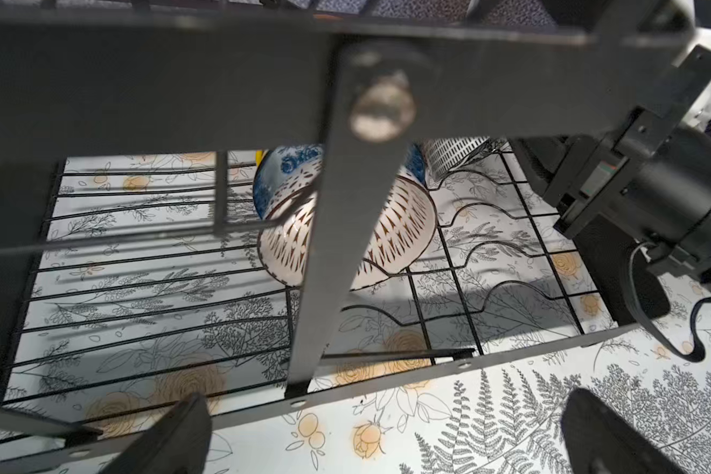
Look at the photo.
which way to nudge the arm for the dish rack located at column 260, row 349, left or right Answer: Looks like left.
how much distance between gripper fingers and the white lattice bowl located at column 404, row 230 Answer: 17.2 cm, roughly.
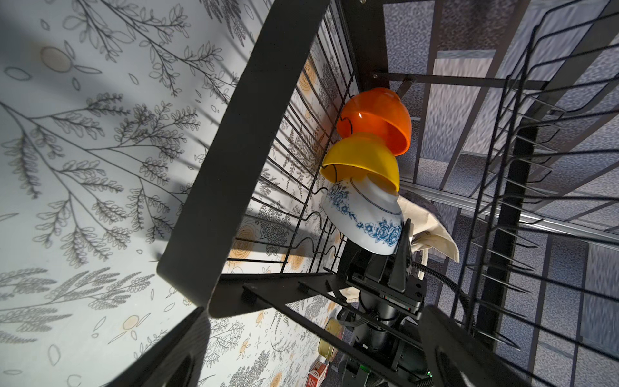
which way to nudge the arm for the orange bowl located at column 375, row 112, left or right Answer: Looks like right.
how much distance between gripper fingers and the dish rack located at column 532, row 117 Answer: 32.4 cm, roughly.
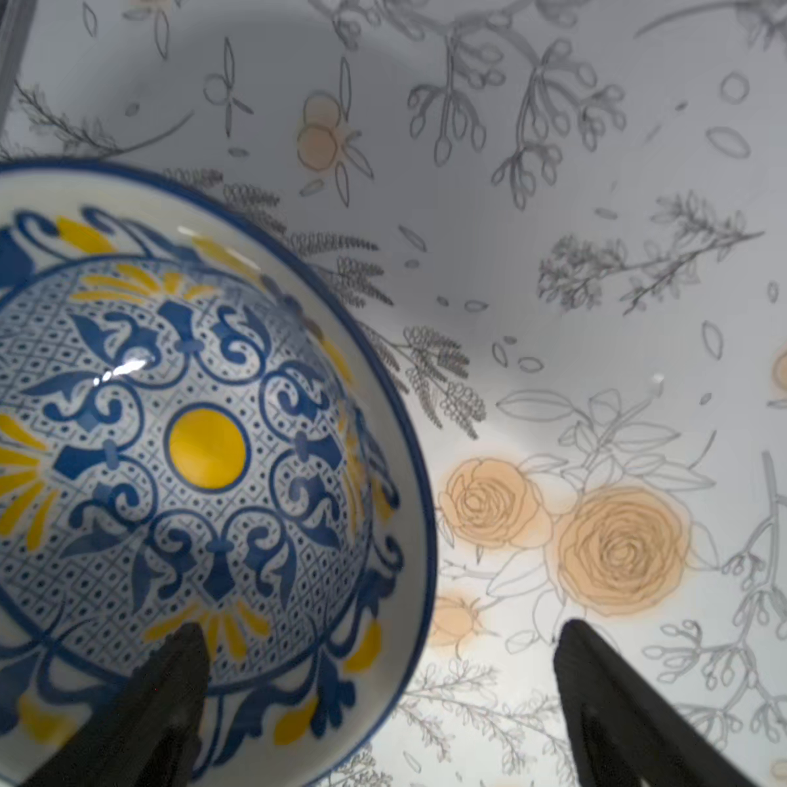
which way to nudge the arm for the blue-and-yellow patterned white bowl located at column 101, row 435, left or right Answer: Looks like left.
